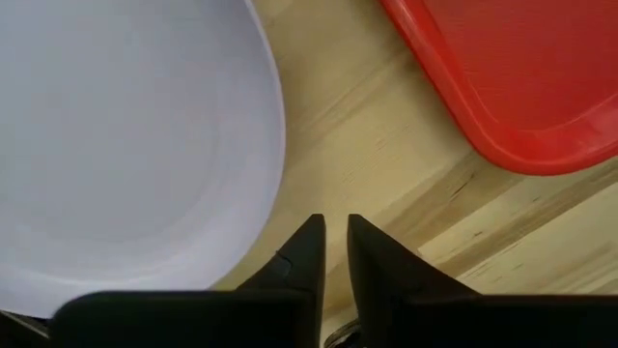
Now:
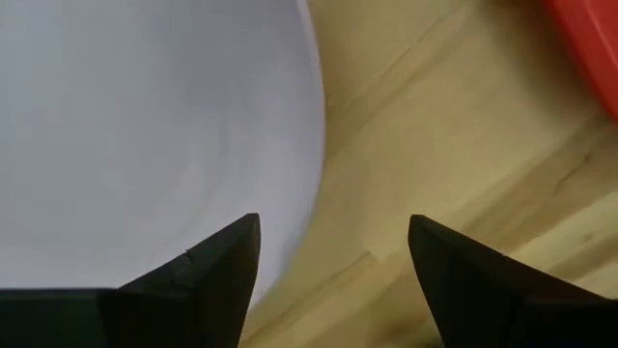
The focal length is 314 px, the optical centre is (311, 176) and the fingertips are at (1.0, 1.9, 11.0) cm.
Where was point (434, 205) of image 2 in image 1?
[368, 204]
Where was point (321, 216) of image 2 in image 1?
[283, 209]
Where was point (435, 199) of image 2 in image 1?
[368, 200]
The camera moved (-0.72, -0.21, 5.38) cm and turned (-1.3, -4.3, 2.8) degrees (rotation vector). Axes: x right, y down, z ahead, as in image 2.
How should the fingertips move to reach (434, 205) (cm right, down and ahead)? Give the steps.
Match in image 1: (368, 204)
Lens distortion: small
Corrected for the turn = (368, 204) rotated by (1.3, 4.3, -2.8) degrees = (394, 194)
Disparity in x = 394 - 434 = -40 px
Pixels from centre = 394 - 311 = 83 px
Depth = (focal length · move right - pixels from centre · move ahead) / disparity = (314 · (-0.72) - 83 · 5.38) / (-40) = (-226.08 - 446.54) / (-40) = -672.62 / (-40) = 16.8 cm
Right of the camera = (x - centre x) · depth / focal length = (434 - 311) · 16.8 / 314 = 6.6 cm
Down from the camera = (y - centre y) · depth / focal length = (205 - 176) · 16.8 / 314 = 1.6 cm
Offset = (right, down, depth) - fingertips = (6.6, 1.6, 16.8) - (1.0, 1.9, 11.0) = (5.6, -0.3, 5.8) cm
Between the fingers? no
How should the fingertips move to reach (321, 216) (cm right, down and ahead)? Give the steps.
Match in image 1: (283, 209)
Lens distortion: small, but there's too little parallax to triangulate reliably
Depth ≈ 16.3 cm
Right of the camera = (x - centre x) · depth / focal length = (321 - 311) · 16.3 / 314 = 0.5 cm
Down from the camera = (y - centre y) · depth / focal length = (216 - 176) · 16.3 / 314 = 2.1 cm
Offset = (right, down, depth) - fingertips = (0.5, 2.1, 16.3) - (1.0, 1.9, 11.0) = (-0.5, 0.2, 5.3) cm
Between the fingers? no
